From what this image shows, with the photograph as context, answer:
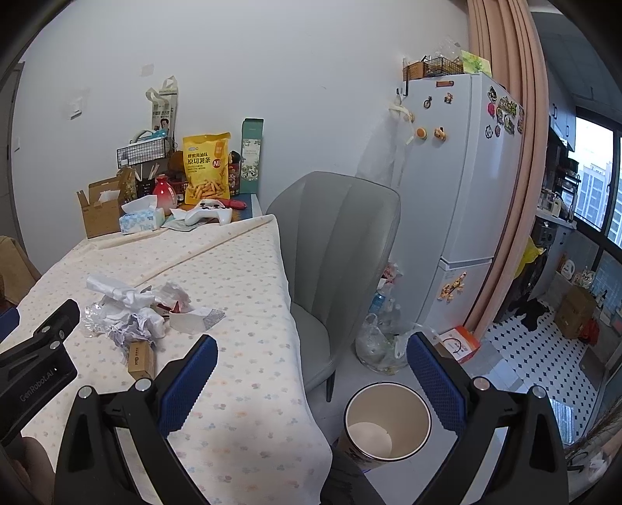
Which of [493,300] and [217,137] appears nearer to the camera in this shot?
[217,137]

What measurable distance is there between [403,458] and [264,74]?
4.855 ft

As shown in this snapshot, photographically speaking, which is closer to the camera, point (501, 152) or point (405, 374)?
point (501, 152)

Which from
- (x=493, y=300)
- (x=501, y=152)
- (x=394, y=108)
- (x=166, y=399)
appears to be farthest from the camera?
(x=493, y=300)

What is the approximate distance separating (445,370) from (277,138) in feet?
3.79

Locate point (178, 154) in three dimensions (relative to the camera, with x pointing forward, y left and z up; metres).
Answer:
(0.881, 0.601, 0.510)

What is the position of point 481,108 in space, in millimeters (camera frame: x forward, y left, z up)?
(576, -647, 602)

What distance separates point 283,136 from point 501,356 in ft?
6.10

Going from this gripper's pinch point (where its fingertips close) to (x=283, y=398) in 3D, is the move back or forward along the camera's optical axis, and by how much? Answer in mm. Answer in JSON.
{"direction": "forward", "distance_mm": 113}

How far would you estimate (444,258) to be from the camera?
93.0 centimetres

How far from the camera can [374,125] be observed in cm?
107.2

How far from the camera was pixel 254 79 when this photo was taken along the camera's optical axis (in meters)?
0.83

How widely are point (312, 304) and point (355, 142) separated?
2.803ft

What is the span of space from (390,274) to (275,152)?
0.88 m

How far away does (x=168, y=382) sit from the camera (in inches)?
2.68

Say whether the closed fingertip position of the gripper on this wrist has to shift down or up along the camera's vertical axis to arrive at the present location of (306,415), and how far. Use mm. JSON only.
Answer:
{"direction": "down", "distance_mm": 130}

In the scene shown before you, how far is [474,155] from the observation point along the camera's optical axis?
2.247 ft

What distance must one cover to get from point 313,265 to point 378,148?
0.78 m

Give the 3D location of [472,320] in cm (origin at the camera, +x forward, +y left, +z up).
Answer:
(121.0, -100.0, -33.4)

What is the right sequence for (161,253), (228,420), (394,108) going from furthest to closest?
(394,108), (161,253), (228,420)

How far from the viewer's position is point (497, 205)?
0.85 metres

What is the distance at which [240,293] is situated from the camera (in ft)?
1.33

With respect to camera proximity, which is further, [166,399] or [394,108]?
[394,108]

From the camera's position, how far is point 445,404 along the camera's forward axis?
0.07 metres

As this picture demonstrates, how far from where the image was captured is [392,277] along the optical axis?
1267mm

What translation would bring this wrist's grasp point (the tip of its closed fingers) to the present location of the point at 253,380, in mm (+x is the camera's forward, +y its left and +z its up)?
(129, 69, -100)

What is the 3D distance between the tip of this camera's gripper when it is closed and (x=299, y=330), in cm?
63.6
